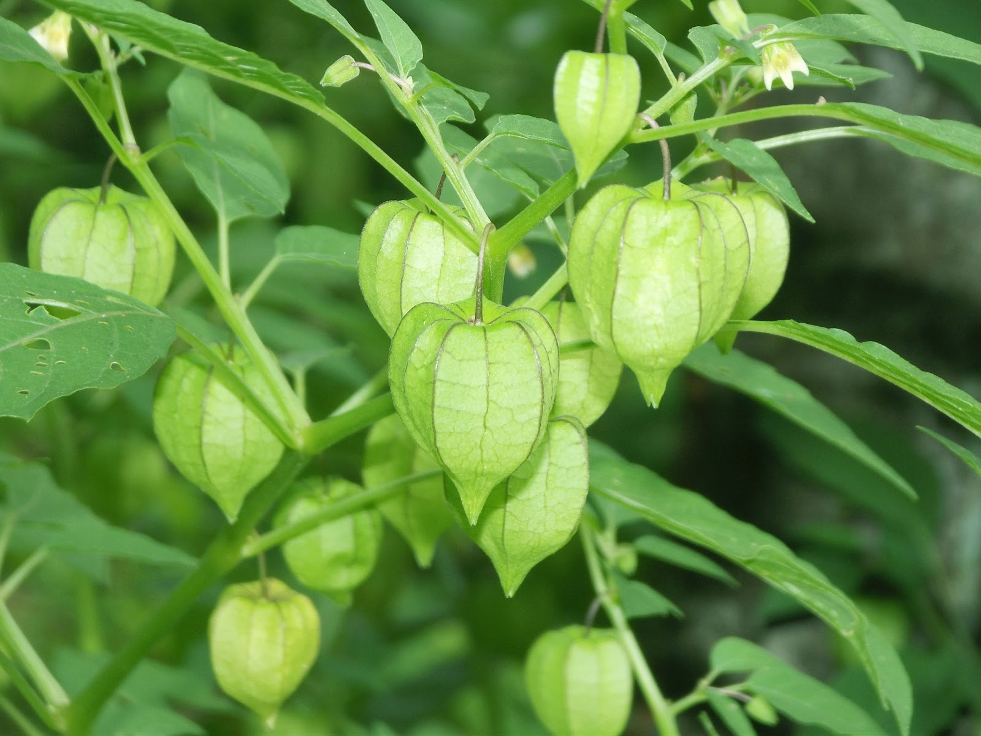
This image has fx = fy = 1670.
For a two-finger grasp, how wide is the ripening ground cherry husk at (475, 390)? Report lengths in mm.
around 22mm
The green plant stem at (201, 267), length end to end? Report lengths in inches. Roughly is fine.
around 3in
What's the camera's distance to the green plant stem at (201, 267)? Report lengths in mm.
around 261mm
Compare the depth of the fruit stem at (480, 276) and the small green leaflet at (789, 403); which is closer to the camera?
the fruit stem
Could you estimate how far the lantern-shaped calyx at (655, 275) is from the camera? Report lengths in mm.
around 230mm
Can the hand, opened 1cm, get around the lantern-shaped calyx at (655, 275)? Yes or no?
no
